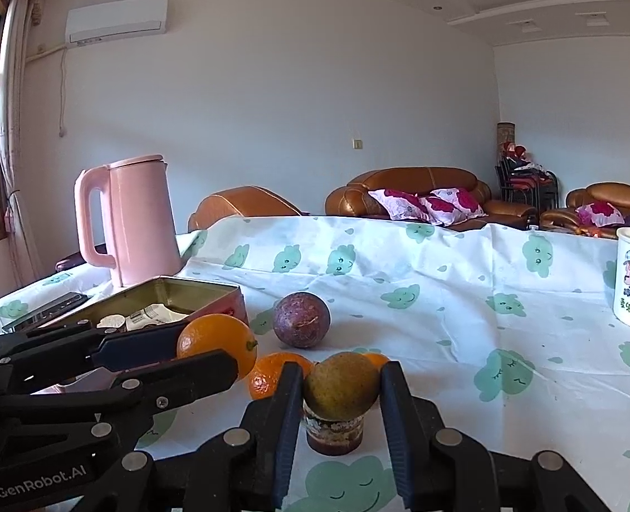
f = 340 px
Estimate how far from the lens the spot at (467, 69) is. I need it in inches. Maybe 143.2 in.
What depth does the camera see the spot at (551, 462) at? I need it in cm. Approximately 5.5 cm.
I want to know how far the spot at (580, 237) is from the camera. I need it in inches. Approximately 14.8 in.
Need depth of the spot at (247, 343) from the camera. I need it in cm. Roughly 15.2 cm from the viewpoint.
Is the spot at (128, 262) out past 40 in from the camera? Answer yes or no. No
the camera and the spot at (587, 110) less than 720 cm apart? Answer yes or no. Yes
